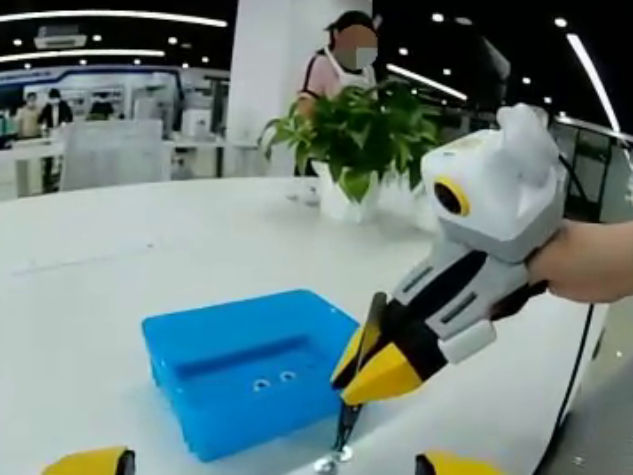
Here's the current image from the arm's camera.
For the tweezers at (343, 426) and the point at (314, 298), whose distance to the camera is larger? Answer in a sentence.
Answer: Ranking the tweezers at (343, 426) and the point at (314, 298) by depth, the farther comes out as the point at (314, 298).
